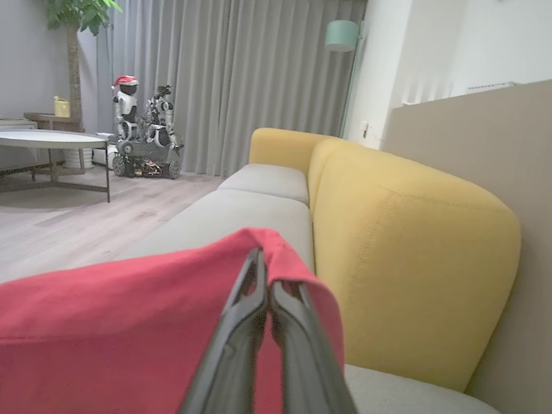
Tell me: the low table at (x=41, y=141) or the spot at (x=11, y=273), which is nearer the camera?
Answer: The closer one is the spot at (x=11, y=273).
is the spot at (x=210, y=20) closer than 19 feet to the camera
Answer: yes
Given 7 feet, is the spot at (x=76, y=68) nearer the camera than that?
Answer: no
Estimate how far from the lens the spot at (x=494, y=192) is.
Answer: It's 2.3 feet away.
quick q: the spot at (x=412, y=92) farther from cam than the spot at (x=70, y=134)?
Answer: no
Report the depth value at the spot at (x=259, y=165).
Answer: Depth: 9.0 feet.
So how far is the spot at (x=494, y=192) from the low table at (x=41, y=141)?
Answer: The distance is about 7.5 feet.
